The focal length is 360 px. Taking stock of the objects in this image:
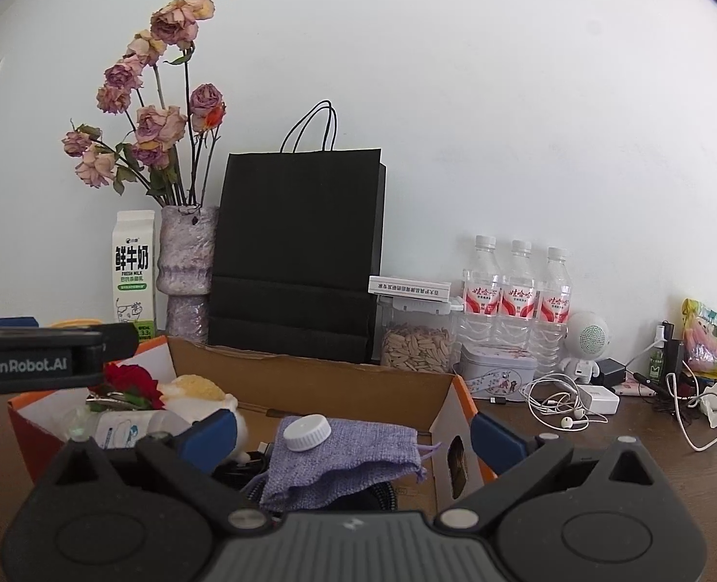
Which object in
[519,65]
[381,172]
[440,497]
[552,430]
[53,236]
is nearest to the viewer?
[440,497]

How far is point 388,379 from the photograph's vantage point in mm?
345

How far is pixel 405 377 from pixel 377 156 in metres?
0.299

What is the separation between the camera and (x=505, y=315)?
531 millimetres

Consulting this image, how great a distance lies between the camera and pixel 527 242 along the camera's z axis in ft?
1.754

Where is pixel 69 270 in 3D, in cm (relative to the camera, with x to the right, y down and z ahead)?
(-76.2, -7.8, 73.0)

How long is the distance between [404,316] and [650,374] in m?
0.499

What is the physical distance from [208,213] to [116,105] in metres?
0.284

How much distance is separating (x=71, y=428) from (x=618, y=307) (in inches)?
30.44

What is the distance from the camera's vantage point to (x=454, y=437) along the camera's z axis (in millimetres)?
266

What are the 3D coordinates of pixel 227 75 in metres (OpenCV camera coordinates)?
(-0.266, -0.454, 0.618)

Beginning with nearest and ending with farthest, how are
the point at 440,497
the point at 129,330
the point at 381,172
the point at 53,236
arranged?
the point at 129,330 → the point at 440,497 → the point at 381,172 → the point at 53,236

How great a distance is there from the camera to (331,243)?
0.502 metres

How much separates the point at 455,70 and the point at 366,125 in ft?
0.658

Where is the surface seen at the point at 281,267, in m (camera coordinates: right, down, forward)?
(-0.112, -0.035, 0.520)

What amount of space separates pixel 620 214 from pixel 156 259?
32.56 inches

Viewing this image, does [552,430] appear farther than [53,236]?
No

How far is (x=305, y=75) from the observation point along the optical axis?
23.43 inches

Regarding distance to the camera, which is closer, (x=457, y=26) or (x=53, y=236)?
(x=457, y=26)

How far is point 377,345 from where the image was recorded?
20.91 inches

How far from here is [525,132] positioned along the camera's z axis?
545 millimetres

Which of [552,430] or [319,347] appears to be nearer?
[552,430]

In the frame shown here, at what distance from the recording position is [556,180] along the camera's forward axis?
0.544m
